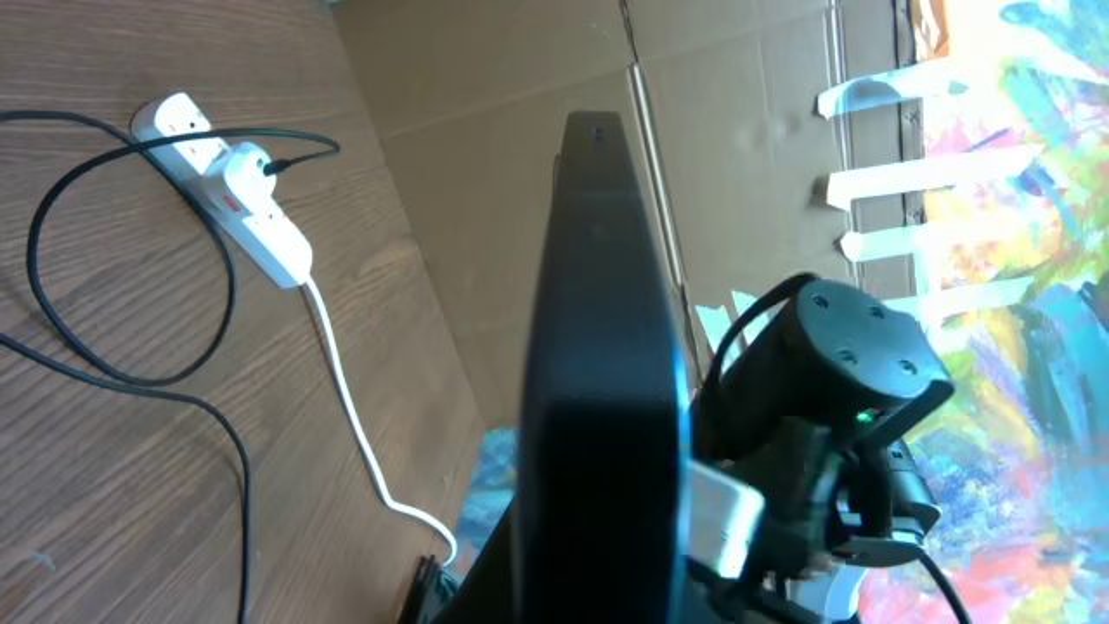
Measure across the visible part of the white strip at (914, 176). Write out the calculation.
Actual span ~ 33.8 cm
Opposite edges: (827, 194), (1040, 151)
Span in pixels = sqrt((1040 - 827)**2 + (194 - 151)**2) = 217 px
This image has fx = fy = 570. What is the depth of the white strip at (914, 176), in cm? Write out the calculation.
Distance from the camera = focal length * actual span / span in pixels = 570 * 33.8 / 217 = 88.8 cm
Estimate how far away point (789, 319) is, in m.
0.216
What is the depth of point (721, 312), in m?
1.039
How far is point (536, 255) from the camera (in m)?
1.015
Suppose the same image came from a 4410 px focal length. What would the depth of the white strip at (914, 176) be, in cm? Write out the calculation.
Distance from the camera = focal length * actual span / span in pixels = 4410 * 33.8 / 217 = 686.9 cm
